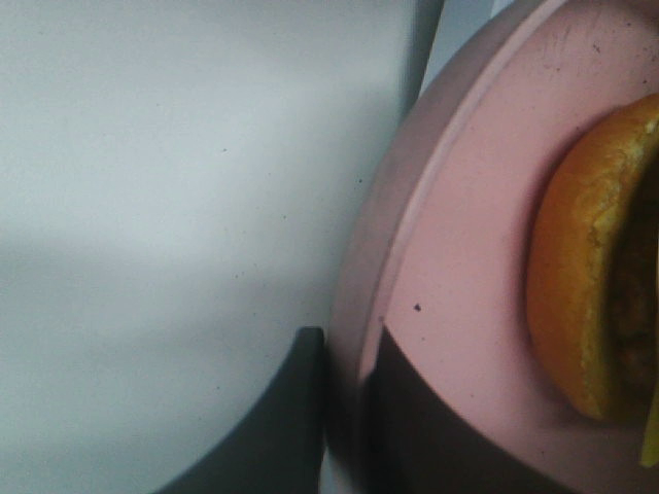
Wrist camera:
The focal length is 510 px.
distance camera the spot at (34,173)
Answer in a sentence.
Relative to the camera, the spot at (34,173) sits at a depth of 15.1cm.
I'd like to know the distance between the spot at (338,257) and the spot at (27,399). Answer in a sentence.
A straight line from the spot at (338,257) to the spot at (27,399) would be 12.6cm long.
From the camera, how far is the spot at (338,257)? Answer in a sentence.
The depth of the spot at (338,257) is 23.1cm.
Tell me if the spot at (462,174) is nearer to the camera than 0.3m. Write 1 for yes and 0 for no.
1
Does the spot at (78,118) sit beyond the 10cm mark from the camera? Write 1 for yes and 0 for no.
1
